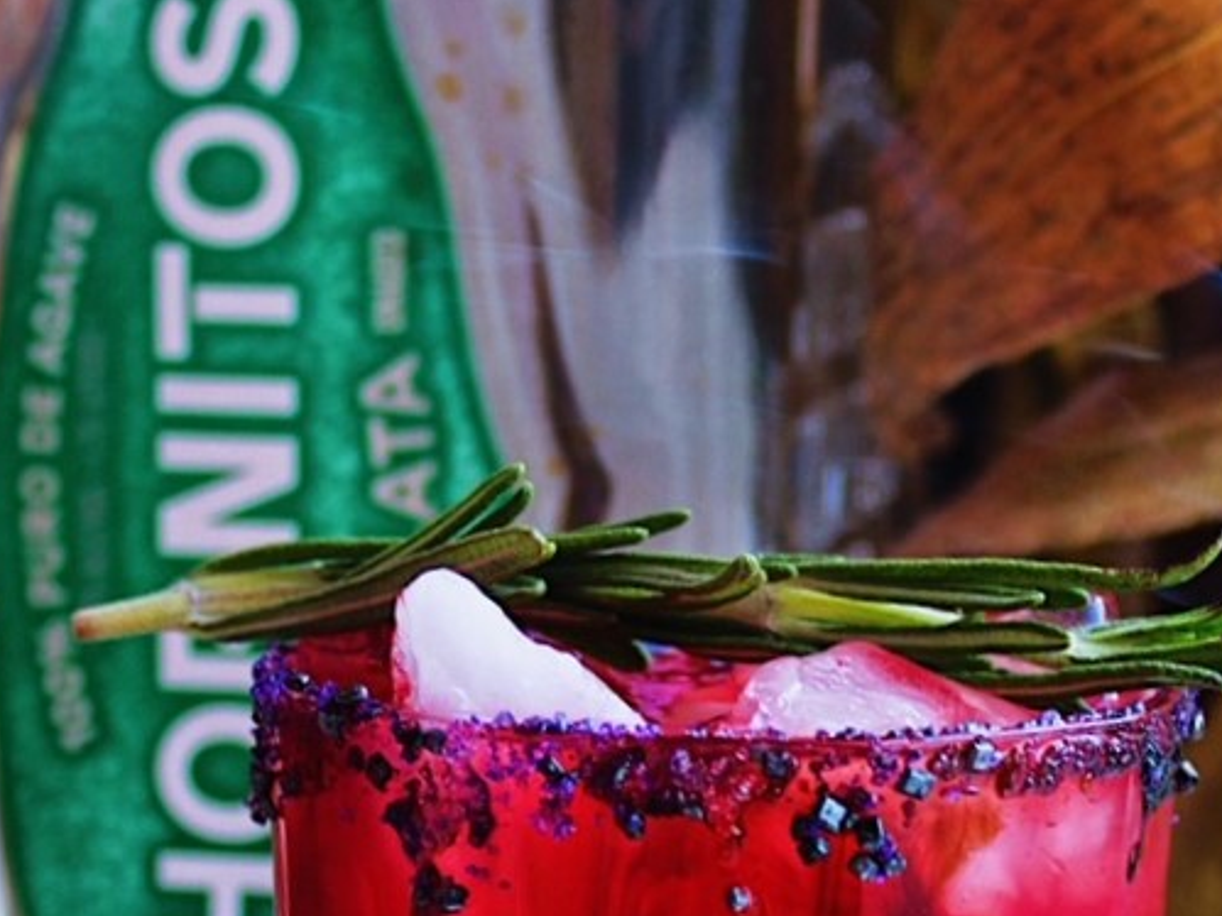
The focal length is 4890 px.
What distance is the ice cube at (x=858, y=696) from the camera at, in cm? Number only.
39.0
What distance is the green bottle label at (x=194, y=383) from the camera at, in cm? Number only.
52.4
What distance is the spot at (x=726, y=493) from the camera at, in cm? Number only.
52.0
